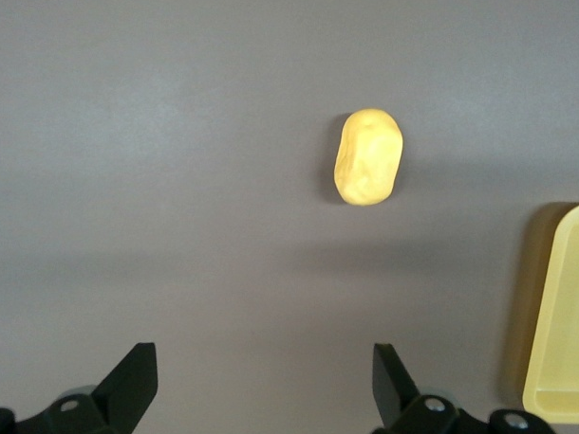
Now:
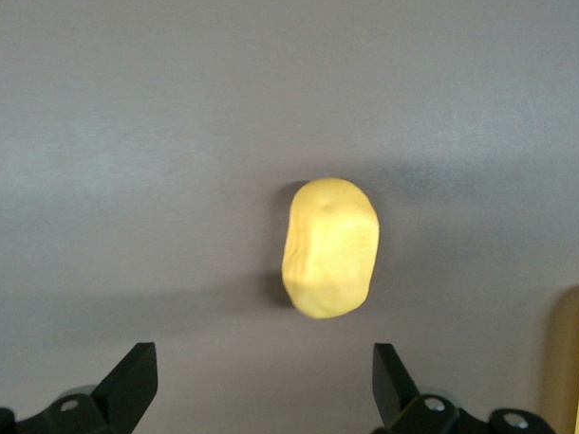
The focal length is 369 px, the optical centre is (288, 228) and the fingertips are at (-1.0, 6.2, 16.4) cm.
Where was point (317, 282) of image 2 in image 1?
[358, 176]
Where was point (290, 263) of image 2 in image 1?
[341, 165]
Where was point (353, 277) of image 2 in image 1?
[383, 174]
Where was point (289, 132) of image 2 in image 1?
[344, 76]
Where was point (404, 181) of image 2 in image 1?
[423, 116]
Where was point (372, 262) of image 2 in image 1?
[396, 166]
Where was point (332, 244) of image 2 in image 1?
[371, 150]
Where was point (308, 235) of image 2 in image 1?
[354, 144]
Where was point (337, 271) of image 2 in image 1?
[372, 170]
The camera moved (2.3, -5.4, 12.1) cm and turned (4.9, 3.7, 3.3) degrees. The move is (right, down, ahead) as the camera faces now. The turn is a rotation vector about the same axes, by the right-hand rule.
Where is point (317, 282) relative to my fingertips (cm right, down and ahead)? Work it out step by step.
Match in image 1: (358, 176)
Lens distortion: small
Corrected for the turn = (358, 176) rotated by (-4.9, -3.7, -3.3) degrees = (331, 205)
Shift in y = 205 - 282 = -77 px
Pixels from centre = 205 - 228 = -23 px
Depth = (focal length * move down - pixels from centre * move ahead) / shift = (369 * (-5.4) - (-23) * 12.1) / (-77) = (-1992.6 - (-278.3)) / (-77) = -1714.3 / (-77) = 22.3 cm
Right of the camera = (x - centre x) * depth / focal length = (317 - 288) * 22.3 / 369 = 1.8 cm
Down from the camera = (y - centre y) * depth / focal length = (282 - 228) * 22.3 / 369 = 3.3 cm
Offset = (right, down, depth) - fingertips = (1.8, 3.3, 22.3) - (-1.0, 6.2, 16.4) = (2.8, -2.9, 5.9) cm
Between the fingers? no
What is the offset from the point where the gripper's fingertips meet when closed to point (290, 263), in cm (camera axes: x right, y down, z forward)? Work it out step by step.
Match in image 1: (341, 165)
Lens distortion: small
Corrected for the turn = (341, 165) rotated by (-4.9, -3.7, -3.3) degrees = (314, 195)
Shift in y = 195 - 263 = -68 px
Pixels from centre = 195 - 228 = -33 px
Depth = (focal length * move down - pixels from centre * move ahead) / shift = (369 * (-5.4) - (-33) * 12.1) / (-68) = (-1992.6 - (-399.3)) / (-68) = -1593.3 / (-68) = 23.4 cm
Right of the camera = (x - centre x) * depth / focal length = (290 - 288) * 23.4 / 369 = 0.1 cm
Down from the camera = (y - centre y) * depth / focal length = (263 - 228) * 23.4 / 369 = 2.2 cm
Offset = (right, down, depth) - fingertips = (0.1, 2.2, 23.4) - (-1.0, 6.2, 16.4) = (1.1, -4.0, 7.0) cm
Between the fingers? no
